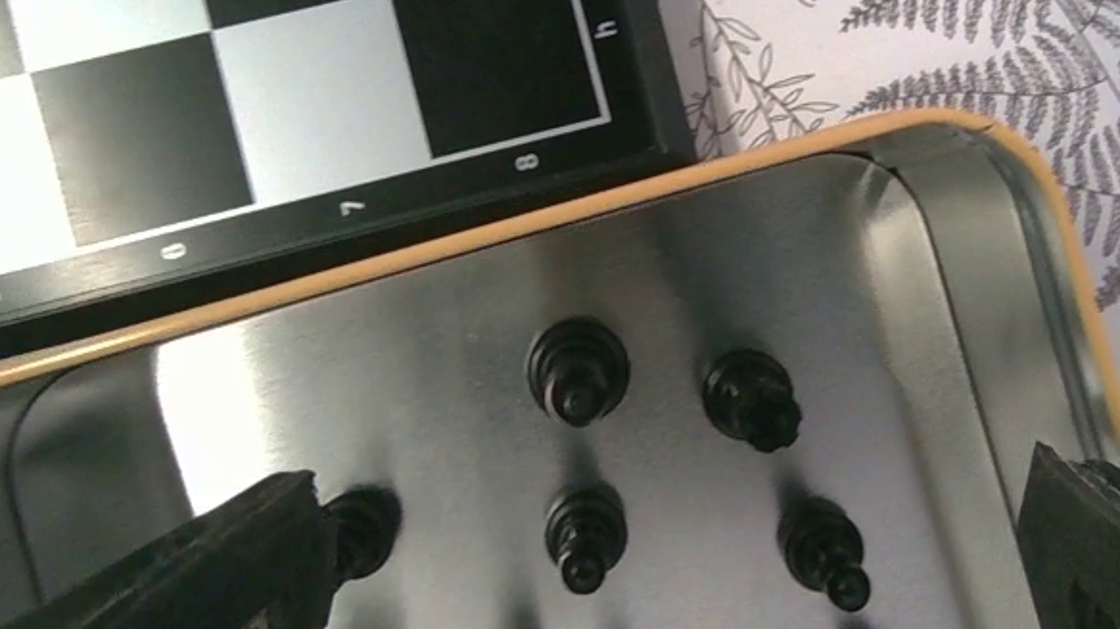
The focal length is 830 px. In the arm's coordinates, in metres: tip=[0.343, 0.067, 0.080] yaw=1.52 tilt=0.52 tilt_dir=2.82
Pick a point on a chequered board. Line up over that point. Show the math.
Chequered board: pixel (219, 2)
Going straight down, the gripper lands at: (649, 412)
Offset right in the picture ≈ -0.077 m
Offset up in the picture ≈ 0.076 m
Picture right, in the arm's axes = (cos(yaw), sin(yaw)) = (cos(1.52), sin(1.52)) = (0.051, 0.999)
Picture up, in the arm's axes = (-sin(yaw), cos(yaw)) = (-0.999, 0.051)
Move = offset right * picture right + offset up * picture up = -0.077 * (0.051, 0.999) + 0.076 * (-0.999, 0.051) = (-0.080, -0.073) m
New position = tip + move = (0.343, 0.067) + (-0.080, -0.073) = (0.263, -0.006) m
Length of the move = sqrt((-0.080)^2 + (-0.073)^2) = 0.108 m
Lined up before moving (within 0.02 m)? 0.108 >= 0.02, so no
